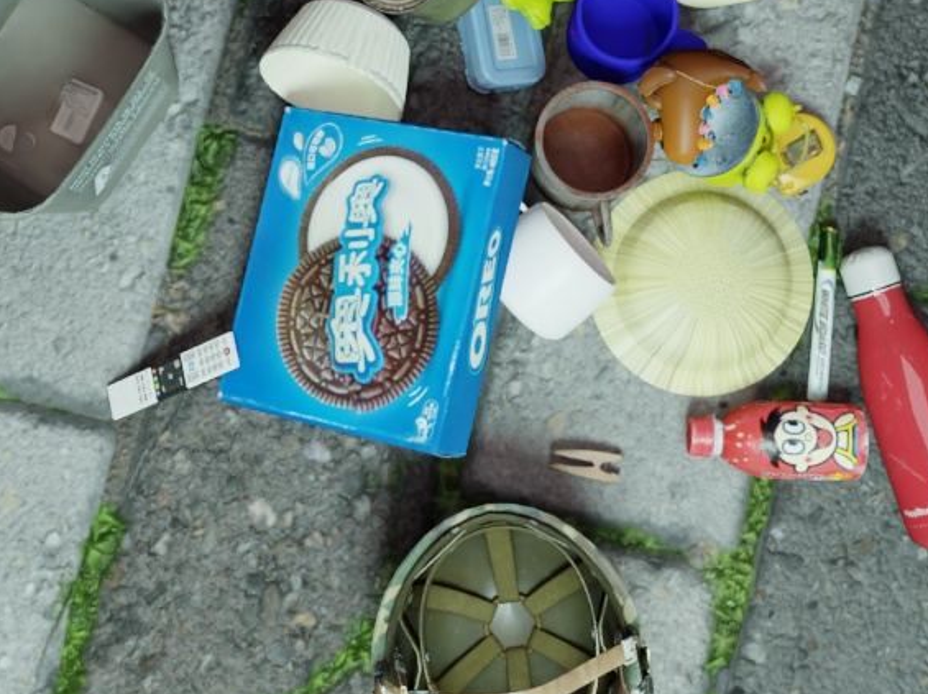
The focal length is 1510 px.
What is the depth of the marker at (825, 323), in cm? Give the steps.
Edges: (829, 223), (816, 401)
Physical size across the line of sight ≈ 14.5 cm
Size in the image = √((829 − 816)² + (401 − 223)²) = 178 px
Depth = focal length × physical size ÷ size in the image = 1510 × 14.5 ÷ 178 = 123.0 cm
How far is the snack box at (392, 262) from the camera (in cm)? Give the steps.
Edges: (405, 123), (335, 431)
Physical size across the line of sight ≈ 23.9 cm
Size in the image = √((405 − 335)² + (431 − 123)²) = 316 px
Depth = focal length × physical size ÷ size in the image = 1510 × 23.9 ÷ 316 = 114.2 cm
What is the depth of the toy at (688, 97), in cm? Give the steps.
Edges: (754, 69), (667, 159)
Physical size across the line of sight ≈ 9.4 cm
Size in the image = √((754 − 667)² + (159 − 69)²) = 125 px
Depth = focal length × physical size ÷ size in the image = 1510 × 9.4 ÷ 125 = 113.6 cm
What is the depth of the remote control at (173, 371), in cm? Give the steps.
Edges: (109, 405), (237, 348)
Physical size across the line of sight ≈ 10.8 cm
Size in the image = √((237 − 109)² + (405 − 348)²) = 140 px
Depth = focal length × physical size ÷ size in the image = 1510 × 10.8 ÷ 140 = 116.5 cm
